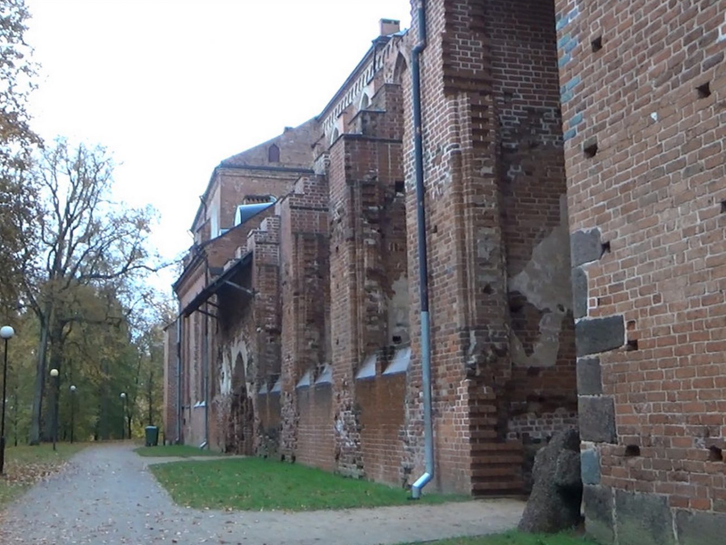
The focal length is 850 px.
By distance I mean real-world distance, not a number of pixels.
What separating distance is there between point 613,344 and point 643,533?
59.9 inches

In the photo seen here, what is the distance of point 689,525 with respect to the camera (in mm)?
6164

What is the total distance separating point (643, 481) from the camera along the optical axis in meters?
6.71

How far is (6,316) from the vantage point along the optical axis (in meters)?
20.6

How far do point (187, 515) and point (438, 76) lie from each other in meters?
6.80

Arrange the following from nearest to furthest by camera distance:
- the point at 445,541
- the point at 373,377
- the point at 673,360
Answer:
1. the point at 673,360
2. the point at 445,541
3. the point at 373,377

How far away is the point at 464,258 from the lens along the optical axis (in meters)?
11.4

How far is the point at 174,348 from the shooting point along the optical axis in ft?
166

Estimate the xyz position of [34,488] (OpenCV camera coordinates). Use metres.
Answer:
(-6.44, 4.24, 17.15)

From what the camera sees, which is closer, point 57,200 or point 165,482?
point 165,482

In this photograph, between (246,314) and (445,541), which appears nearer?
(445,541)

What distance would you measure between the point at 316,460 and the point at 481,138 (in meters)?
9.38

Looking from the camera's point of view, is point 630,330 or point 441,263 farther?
point 441,263

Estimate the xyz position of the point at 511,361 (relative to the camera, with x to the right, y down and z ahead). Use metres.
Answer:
(1.99, 1.20, 11.34)

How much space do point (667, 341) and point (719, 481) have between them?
1097 mm

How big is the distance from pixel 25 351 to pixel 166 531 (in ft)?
106

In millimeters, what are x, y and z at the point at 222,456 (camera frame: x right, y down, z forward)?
(-4334, 5716, 26783)

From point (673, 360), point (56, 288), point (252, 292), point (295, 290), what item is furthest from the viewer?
point (56, 288)

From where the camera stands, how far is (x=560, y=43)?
8.02 metres

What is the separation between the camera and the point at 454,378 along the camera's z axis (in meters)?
11.4

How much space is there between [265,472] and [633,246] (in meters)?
12.7

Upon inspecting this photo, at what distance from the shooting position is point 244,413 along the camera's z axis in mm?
28008

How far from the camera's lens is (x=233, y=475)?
698 inches
